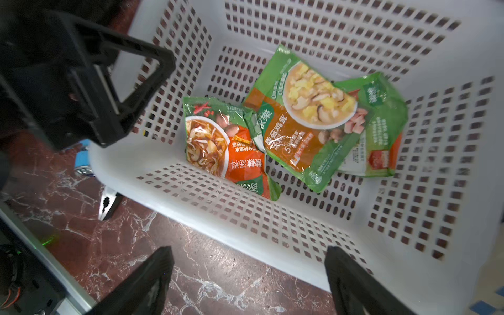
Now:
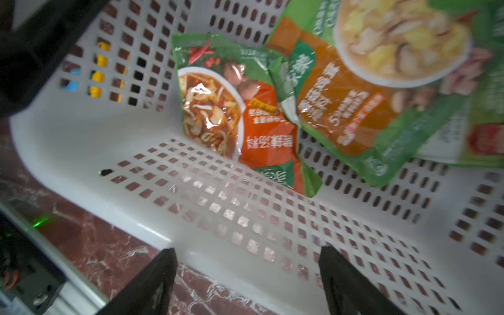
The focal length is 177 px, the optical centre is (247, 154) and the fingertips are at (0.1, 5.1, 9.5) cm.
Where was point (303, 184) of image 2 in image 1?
[269, 192]
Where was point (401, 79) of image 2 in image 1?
[321, 124]
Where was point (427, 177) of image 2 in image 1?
[351, 186]
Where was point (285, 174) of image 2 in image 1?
[257, 185]
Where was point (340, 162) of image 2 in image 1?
[295, 178]
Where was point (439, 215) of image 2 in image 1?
[361, 212]
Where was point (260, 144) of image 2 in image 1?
[239, 165]
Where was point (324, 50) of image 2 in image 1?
[278, 107]
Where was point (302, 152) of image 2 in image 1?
[269, 171]
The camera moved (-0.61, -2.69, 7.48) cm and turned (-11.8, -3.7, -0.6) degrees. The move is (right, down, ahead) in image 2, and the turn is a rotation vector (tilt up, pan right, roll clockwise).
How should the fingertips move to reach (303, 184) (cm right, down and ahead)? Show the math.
In image 1: (269, 192)
Lens distortion: small
Corrected for the turn = (269, 192) rotated by (11.8, 3.7, 0.6) degrees = (280, 155)
Parallax in y = 155 - 184 = -29 px
Pixels from centre = 155 - 154 = 1 px
Depth = (focal length * move down - pixels from centre * move ahead) / parallax = (177 * (-2.69) - 1 * 7.48) / (-29) = (-476.13 - 7.48) / (-29) = -483.61 / (-29) = 16.7 cm
Right of the camera ≈ 5.3 cm
Down from the camera ≈ 2.6 cm
From the fingertips = (right, down, depth) - fingertips = (5.3, 2.6, 16.7) - (0.1, 5.1, 9.5) = (5.2, -2.5, 7.2) cm
Between the fingers? no
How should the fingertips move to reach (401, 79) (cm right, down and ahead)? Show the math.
In image 1: (321, 124)
Lens distortion: small
Corrected for the turn = (321, 124) rotated by (11.8, 3.7, 0.6) degrees = (340, 84)
Parallax in x = 340 - 401 = -61 px
Pixels from centre = 340 - 247 = 93 px
Depth = (focal length * move right - pixels from centre * move ahead) / parallax = (177 * (-0.61) - 93 * 7.48) / (-61) = (-107.97 - 695.64) / (-61) = -803.61 / (-61) = 13.2 cm
Right of the camera ≈ 11.5 cm
Down from the camera ≈ -5.2 cm
From the fingertips = (right, down, depth) - fingertips = (11.5, -5.2, 13.2) - (0.1, 5.1, 9.5) = (11.4, -10.3, 3.7) cm
Between the fingers? no
